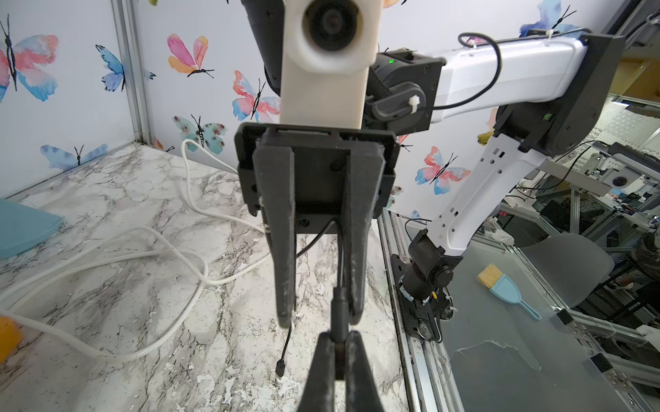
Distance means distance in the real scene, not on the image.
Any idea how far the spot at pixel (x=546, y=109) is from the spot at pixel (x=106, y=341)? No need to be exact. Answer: approx. 0.62 meters
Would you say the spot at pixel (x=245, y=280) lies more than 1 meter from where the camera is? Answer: no
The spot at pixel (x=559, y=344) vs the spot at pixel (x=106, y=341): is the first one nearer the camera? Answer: no
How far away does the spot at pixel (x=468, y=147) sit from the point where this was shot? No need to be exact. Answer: approx. 0.67 meters
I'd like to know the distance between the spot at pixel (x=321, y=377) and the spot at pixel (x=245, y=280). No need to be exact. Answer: approx. 0.40 meters
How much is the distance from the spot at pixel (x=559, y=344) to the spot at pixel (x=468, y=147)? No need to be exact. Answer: approx. 0.51 meters
